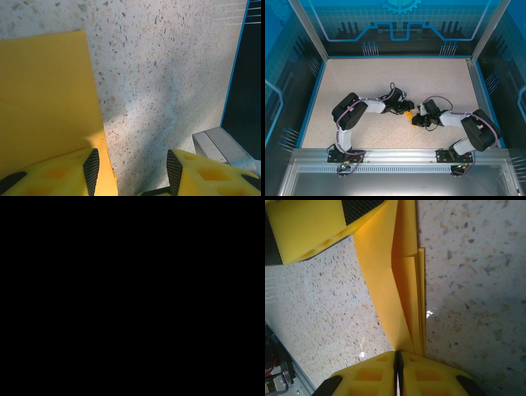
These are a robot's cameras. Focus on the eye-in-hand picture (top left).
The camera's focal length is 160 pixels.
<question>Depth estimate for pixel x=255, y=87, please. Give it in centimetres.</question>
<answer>48.2cm</answer>
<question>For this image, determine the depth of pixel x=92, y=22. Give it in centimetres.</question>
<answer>7.8cm</answer>
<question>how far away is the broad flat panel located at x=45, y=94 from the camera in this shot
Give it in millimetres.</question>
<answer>67mm</answer>
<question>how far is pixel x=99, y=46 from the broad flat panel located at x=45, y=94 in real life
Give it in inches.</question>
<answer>1.5in</answer>
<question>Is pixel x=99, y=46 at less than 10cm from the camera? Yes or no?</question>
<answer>yes</answer>
